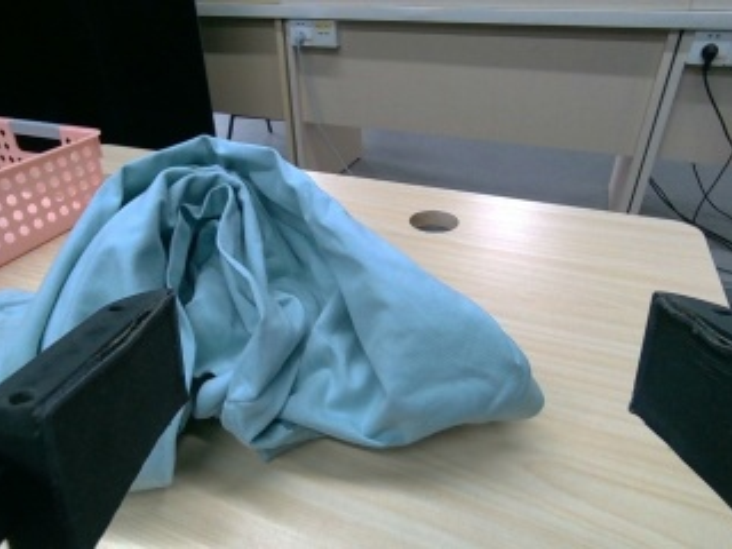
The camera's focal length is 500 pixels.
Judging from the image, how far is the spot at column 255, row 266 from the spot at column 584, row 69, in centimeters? Roughly 146.5 cm.
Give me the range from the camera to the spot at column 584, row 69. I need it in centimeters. It's about 143.8 cm away.
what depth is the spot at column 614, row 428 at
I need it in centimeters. It's roughly 28.8 cm from the lens.
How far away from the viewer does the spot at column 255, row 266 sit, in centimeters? Maybe 29.1 cm.
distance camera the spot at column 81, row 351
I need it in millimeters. 70 mm.
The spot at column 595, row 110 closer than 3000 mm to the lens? yep
